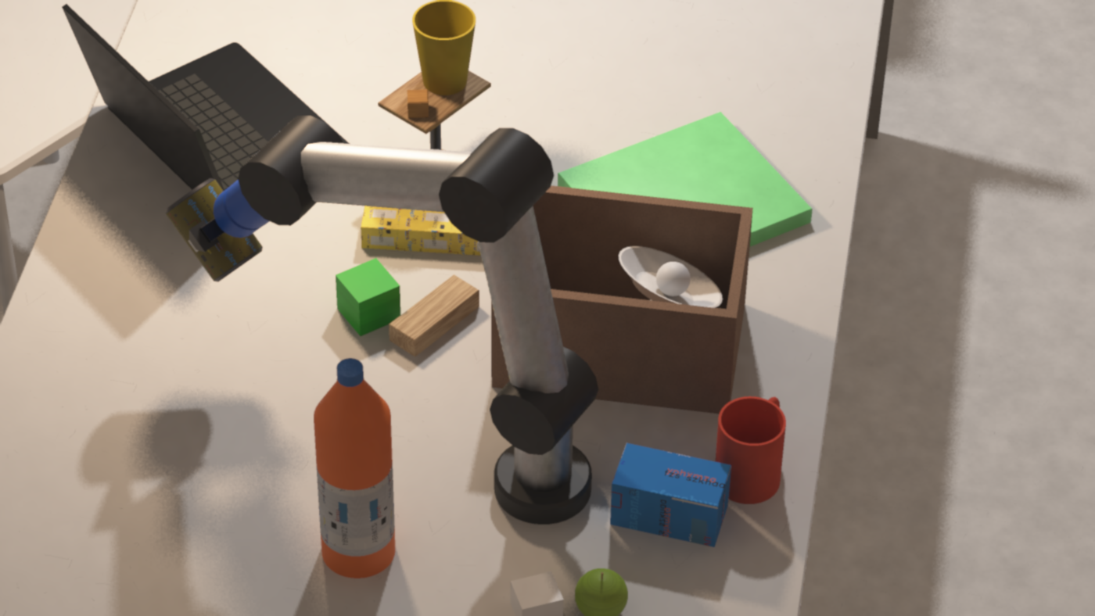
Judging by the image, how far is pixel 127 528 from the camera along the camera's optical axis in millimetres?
3601

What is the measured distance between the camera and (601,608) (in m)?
3.470

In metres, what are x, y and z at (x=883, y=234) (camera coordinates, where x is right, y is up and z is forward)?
(0.551, 0.120, 4.929)

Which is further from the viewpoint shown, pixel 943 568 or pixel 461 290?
pixel 943 568

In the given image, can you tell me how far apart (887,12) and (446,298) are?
1.349m

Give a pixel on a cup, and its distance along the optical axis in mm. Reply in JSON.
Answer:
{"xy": [444, 44], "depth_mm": 3901}

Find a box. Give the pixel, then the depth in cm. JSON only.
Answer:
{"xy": [670, 495], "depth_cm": 355.1}

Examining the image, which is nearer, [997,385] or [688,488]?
[688,488]

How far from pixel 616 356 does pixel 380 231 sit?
41.1cm

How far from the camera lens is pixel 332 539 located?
3.514m

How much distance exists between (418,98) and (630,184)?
31.2 cm

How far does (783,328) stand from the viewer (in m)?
3.858

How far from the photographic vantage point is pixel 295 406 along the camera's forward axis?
3.749m

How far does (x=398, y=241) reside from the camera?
3.941 metres

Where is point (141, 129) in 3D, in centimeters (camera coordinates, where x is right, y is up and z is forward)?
(-54.7, 24.1, 405.5)

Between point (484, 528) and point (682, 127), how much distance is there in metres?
0.753

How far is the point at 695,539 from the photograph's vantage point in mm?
3590

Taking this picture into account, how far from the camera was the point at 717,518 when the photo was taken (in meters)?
3.561

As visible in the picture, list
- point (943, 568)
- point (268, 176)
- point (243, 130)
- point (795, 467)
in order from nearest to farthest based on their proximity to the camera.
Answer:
point (268, 176) < point (795, 467) < point (243, 130) < point (943, 568)
